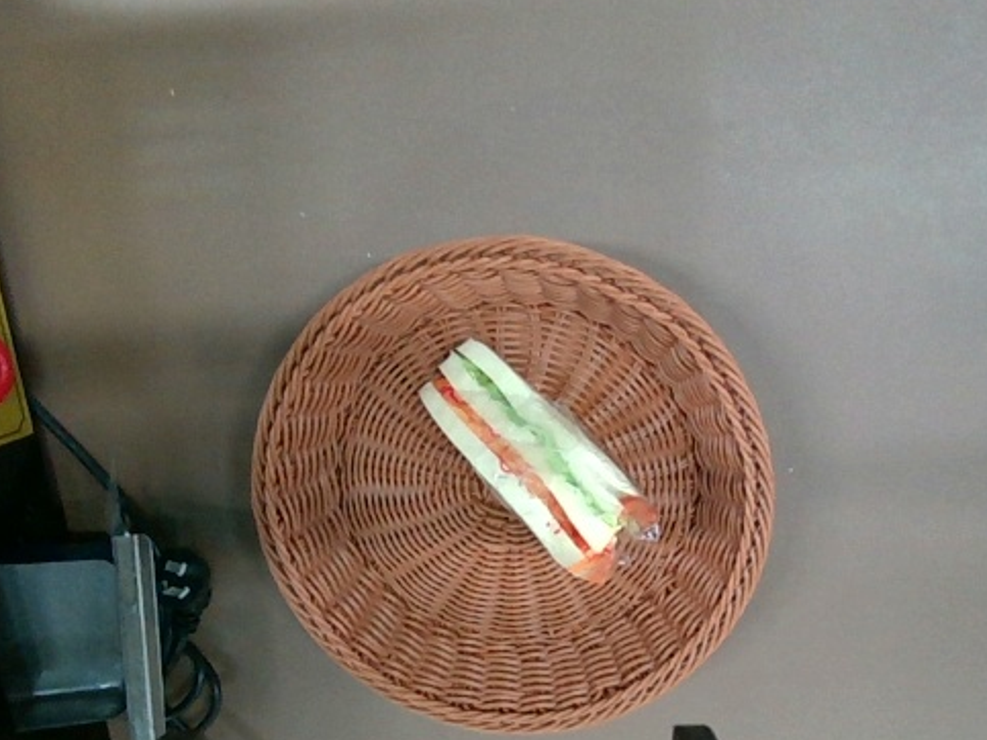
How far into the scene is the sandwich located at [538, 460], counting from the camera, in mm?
383 millimetres

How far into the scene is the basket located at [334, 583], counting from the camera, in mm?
483 millimetres

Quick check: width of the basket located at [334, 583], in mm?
289 millimetres

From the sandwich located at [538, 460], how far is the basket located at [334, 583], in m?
0.178 metres

